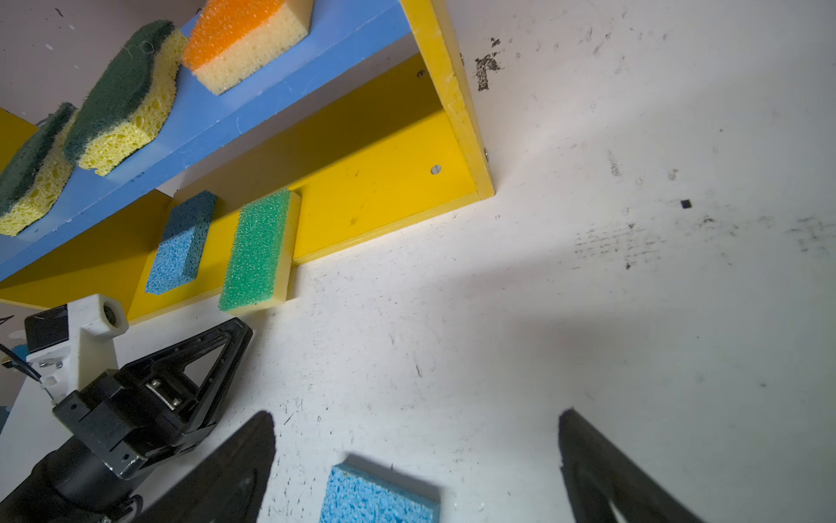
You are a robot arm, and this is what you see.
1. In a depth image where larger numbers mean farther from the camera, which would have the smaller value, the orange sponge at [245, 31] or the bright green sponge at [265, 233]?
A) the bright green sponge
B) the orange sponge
B)
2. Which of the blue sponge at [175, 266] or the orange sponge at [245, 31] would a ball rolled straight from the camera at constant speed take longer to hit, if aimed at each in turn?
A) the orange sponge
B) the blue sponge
B)
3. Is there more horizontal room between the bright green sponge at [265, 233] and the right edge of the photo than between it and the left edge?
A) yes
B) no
A)
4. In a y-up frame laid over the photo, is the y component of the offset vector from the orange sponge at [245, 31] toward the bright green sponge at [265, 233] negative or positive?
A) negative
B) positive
A)
